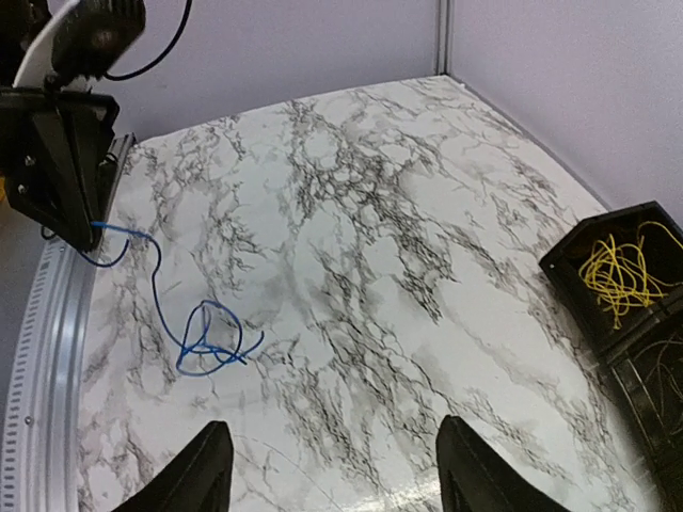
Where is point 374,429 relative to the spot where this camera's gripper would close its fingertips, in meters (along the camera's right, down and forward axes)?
(0.033, 0.093, 0.187)

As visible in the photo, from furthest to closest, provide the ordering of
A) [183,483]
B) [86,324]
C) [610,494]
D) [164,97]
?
[164,97]
[86,324]
[610,494]
[183,483]

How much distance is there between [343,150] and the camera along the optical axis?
1.812ft

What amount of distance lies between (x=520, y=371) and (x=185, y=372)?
1.039ft

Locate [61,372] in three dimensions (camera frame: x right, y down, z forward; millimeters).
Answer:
(-313, 137, 330)

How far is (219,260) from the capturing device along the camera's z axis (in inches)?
16.60

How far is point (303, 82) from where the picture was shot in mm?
747

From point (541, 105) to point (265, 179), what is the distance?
1.562ft

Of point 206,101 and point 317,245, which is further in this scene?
point 206,101

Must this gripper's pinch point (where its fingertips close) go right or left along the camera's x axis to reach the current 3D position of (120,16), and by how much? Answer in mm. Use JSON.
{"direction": "left", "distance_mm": 100}

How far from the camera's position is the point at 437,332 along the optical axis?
0.335m

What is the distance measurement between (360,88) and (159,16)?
43.6 cm

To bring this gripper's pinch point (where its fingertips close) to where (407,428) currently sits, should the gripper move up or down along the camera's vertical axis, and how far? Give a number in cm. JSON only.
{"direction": "down", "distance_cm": 9.2}

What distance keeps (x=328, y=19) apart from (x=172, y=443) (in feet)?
2.508

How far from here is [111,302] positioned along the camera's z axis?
0.392m

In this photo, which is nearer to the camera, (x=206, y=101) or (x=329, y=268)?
(x=329, y=268)

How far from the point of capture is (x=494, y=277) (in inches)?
14.55

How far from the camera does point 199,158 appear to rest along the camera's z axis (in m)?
0.582

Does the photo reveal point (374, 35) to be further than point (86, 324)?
Yes

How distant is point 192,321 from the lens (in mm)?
366

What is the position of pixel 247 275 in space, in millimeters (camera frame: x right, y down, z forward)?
(-95, 25, 402)

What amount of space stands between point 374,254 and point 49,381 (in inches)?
16.19

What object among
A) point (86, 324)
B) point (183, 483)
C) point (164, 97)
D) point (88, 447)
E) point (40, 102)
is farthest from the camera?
point (164, 97)

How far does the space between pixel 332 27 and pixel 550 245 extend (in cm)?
60.0

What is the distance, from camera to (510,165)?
49.7 centimetres

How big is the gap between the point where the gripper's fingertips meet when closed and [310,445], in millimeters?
211

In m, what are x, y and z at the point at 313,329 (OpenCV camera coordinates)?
(-0.019, 0.073, 0.351)
